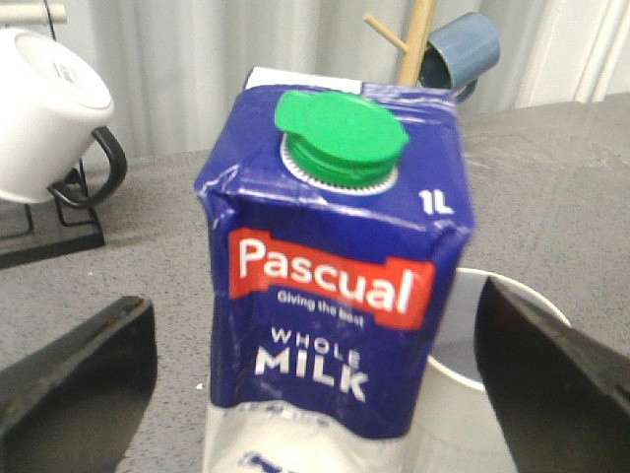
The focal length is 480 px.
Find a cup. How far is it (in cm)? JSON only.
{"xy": [57, 103], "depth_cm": 31.2}
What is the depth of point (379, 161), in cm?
11.2
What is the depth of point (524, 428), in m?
0.085
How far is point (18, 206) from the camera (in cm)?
44.6
